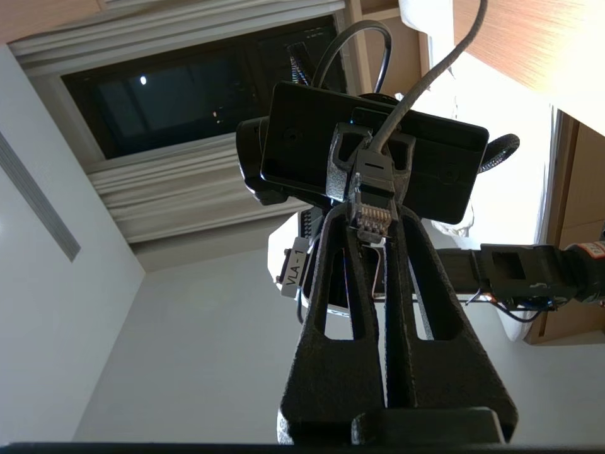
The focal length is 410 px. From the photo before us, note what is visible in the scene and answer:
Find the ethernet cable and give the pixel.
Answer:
[370,214]

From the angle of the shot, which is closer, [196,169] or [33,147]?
[33,147]

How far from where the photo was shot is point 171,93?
9.039 feet

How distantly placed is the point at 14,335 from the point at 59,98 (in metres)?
1.496

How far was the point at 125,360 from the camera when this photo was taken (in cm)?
248.4

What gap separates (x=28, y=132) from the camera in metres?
2.355

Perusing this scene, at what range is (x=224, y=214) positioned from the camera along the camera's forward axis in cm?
302.7

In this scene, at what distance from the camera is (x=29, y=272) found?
2152 millimetres

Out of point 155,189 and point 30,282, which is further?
point 155,189

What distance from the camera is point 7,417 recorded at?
1.857 meters

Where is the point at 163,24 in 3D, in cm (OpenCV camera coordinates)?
(-80.1, -117.6, 242.9)

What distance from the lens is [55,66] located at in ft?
8.356

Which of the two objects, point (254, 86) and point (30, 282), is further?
point (254, 86)

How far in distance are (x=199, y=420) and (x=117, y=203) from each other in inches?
64.59

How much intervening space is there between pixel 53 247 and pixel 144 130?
100.3 centimetres

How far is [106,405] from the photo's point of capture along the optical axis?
2.248 meters

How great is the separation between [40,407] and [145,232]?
1.368m

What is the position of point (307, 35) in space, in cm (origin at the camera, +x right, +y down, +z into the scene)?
(3.7, -117.8, 251.0)
